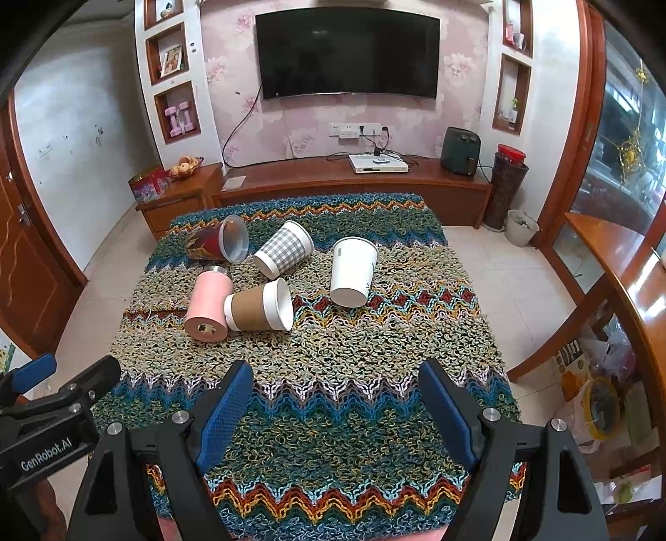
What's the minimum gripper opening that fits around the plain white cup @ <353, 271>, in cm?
Something like 5.8 cm.
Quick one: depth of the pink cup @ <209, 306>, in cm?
It's about 31.6 cm away.
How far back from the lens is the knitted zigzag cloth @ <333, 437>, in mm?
Around 263 mm.
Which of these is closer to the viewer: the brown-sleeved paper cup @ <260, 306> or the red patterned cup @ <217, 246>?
The brown-sleeved paper cup, I think.
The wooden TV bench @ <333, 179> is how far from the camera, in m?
Maybe 1.300 m.
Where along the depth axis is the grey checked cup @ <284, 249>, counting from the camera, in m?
Around 0.391 m.
